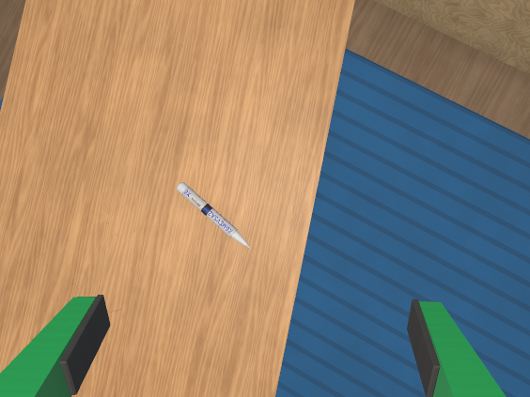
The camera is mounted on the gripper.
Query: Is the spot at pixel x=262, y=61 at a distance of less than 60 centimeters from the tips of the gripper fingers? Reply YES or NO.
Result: YES
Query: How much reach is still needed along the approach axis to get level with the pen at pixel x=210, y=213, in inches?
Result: 9.3 inches
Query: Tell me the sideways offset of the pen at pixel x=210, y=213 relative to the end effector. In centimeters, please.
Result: 6.6 centimeters to the left
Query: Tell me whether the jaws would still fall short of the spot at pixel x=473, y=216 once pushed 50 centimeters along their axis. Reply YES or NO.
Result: NO
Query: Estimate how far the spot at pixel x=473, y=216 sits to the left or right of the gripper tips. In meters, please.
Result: 0.164 meters to the right
